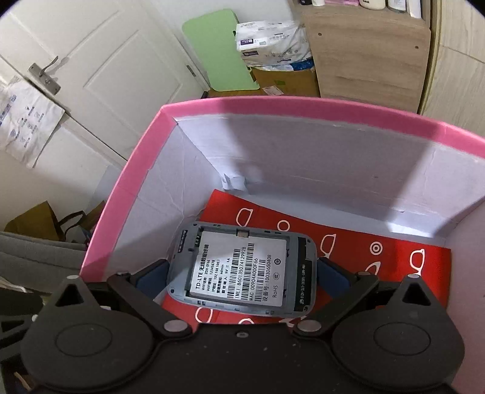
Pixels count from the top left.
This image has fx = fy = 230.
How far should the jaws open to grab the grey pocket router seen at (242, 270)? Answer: 5.3 cm.
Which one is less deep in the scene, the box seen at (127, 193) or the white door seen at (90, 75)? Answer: The box.
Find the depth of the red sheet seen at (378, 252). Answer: 13.1 cm.
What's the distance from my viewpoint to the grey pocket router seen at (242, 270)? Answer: 14.1 cm.
